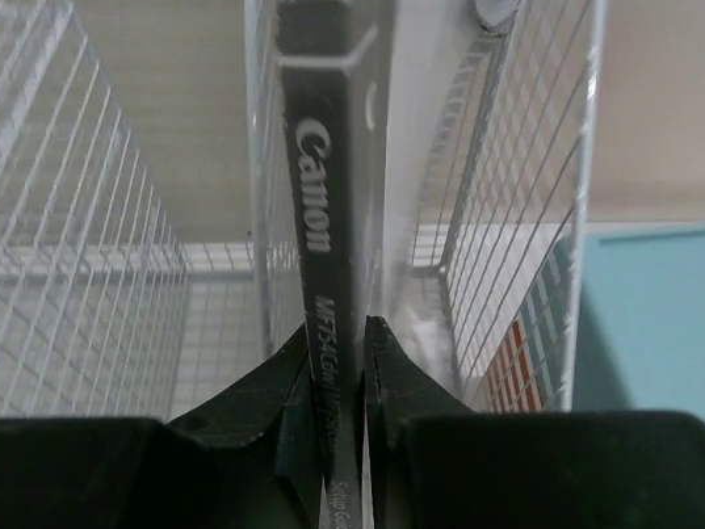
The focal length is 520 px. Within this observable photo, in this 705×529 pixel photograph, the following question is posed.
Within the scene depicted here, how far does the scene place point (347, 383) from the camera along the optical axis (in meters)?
0.10

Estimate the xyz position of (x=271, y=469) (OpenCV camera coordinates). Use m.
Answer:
(-0.010, 0.026, 0.065)

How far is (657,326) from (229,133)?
259mm

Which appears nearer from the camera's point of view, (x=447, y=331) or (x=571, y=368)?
(x=571, y=368)

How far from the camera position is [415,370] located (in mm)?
99

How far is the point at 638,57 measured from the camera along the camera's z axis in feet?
0.98

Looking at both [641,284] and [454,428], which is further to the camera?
[641,284]

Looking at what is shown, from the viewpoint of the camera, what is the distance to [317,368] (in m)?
0.10

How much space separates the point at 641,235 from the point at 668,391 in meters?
0.07

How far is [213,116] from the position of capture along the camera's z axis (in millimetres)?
315

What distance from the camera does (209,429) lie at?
0.230 ft

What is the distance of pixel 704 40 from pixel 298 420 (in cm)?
33.3

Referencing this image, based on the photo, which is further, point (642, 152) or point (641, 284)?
point (642, 152)

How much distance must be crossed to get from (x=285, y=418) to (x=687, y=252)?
194 mm

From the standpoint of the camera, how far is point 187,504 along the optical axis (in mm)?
45

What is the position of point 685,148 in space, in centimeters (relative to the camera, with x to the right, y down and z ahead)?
(24.2, -8.4, 36.4)

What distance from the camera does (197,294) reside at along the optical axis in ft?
1.20

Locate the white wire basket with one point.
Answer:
(72, 210)
